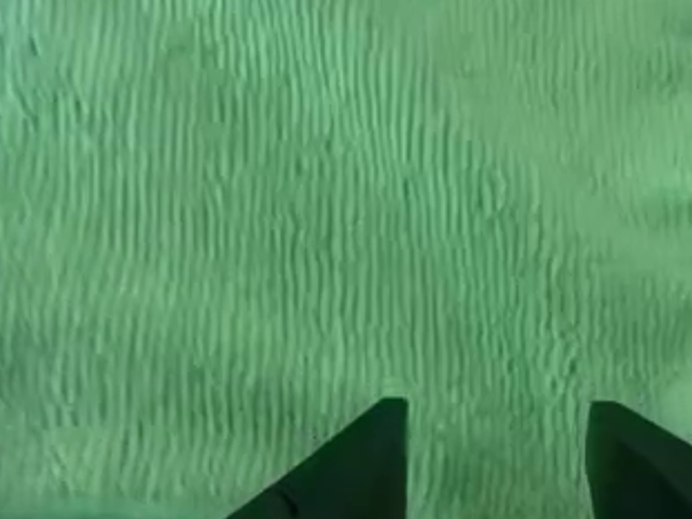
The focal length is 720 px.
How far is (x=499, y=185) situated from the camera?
0.428 feet

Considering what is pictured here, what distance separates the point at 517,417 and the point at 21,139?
98 millimetres

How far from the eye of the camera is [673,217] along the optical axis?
0.424 ft

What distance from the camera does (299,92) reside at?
134mm

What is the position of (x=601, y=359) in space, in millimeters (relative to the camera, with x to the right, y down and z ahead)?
(46, 18, 124)

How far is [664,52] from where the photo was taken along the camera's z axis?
5.34 inches

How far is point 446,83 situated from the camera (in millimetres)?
134

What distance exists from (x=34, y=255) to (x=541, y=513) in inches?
3.79

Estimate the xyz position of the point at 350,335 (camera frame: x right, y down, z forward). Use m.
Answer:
(0.001, 0.013, 0.126)

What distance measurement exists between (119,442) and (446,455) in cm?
5.4

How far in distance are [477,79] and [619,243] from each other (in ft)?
0.133

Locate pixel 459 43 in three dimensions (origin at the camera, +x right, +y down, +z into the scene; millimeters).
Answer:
(22, -40, 136)

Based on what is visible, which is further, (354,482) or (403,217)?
(403,217)

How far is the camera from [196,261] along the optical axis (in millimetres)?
129

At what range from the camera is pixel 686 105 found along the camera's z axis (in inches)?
5.25

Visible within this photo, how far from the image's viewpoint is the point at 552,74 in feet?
0.442

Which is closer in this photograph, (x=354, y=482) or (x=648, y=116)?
(x=354, y=482)

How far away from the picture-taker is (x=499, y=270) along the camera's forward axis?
12.7 cm

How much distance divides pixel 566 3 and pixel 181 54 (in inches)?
2.85
